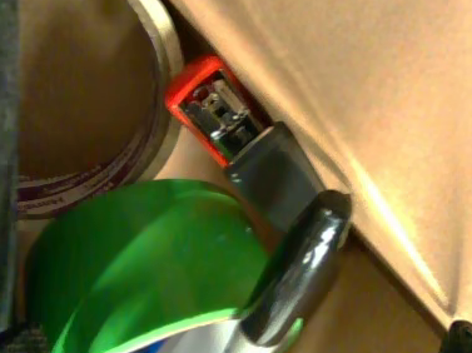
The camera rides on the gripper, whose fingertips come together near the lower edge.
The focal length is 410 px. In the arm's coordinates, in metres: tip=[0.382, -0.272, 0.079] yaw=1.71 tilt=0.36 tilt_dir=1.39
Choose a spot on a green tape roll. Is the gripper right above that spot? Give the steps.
Green tape roll: at (145, 263)
Where the gripper would land: (222, 289)
Gap right in the image ~ -0.019 m
Gap up in the image ~ 0.004 m
Image right, in the arm's axes = (cos(yaw), sin(yaw)) = (cos(1.71), sin(1.71)) = (-0.139, 0.990)
Image up, in the arm's axes = (-sin(yaw), cos(yaw)) = (-0.990, -0.139)
Move = gap right * image right + gap up * image up = -0.019 * (-0.139, 0.990) + 0.004 * (-0.990, -0.139) = (-0.001, -0.019) m
Target = tip + move = (0.382, -0.272) + (-0.001, -0.019) = (0.381, -0.291) m
Distance to move = sqrt((-0.001)**2 + (-0.019)**2) = 0.019 m
Lined up (within 0.02 m)? 0.019 < 0.02, so yes
